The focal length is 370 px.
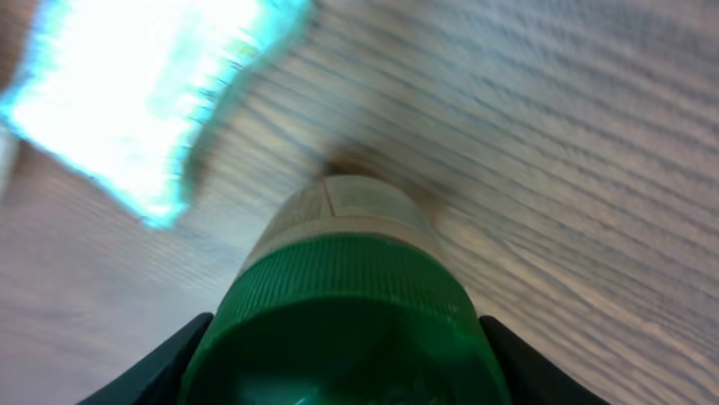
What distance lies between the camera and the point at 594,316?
17.8cm

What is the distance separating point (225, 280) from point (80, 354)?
0.370 feet

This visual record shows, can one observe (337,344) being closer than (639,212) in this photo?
Yes

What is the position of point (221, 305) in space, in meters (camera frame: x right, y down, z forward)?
(-0.028, 0.022, 0.076)

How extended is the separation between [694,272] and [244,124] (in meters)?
0.216

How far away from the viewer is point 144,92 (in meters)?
0.135

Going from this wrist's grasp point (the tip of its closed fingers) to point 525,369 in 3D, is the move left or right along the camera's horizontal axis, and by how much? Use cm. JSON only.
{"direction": "right", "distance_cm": 3.2}

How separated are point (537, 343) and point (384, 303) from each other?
162 mm

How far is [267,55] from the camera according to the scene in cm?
15.0

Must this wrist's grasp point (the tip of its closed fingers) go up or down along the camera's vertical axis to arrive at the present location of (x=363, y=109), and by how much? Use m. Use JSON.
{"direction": "up", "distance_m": 0.073}

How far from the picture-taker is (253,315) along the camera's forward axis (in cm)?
6.3

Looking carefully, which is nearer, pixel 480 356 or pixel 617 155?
pixel 480 356

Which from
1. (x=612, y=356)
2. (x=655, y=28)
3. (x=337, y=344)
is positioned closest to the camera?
(x=337, y=344)

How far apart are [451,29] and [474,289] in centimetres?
11.8

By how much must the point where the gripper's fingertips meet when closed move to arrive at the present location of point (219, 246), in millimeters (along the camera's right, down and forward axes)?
(-68, -12, 88)

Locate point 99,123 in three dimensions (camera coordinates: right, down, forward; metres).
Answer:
(-0.102, -0.031, 0.144)

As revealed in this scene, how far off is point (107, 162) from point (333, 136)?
94mm

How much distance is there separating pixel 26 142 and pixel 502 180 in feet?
0.731

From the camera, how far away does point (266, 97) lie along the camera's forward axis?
0.156 meters

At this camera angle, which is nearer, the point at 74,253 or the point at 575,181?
the point at 575,181

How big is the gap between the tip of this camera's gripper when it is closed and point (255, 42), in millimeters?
97

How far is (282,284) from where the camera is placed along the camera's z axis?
68mm

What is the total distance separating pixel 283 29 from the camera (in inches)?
4.98

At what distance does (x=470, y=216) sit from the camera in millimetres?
166

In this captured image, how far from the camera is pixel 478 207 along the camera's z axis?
16.4 cm

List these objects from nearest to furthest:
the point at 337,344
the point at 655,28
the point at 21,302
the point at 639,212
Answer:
1. the point at 337,344
2. the point at 655,28
3. the point at 639,212
4. the point at 21,302

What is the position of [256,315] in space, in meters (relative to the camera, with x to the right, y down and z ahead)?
(-0.017, 0.020, 0.063)
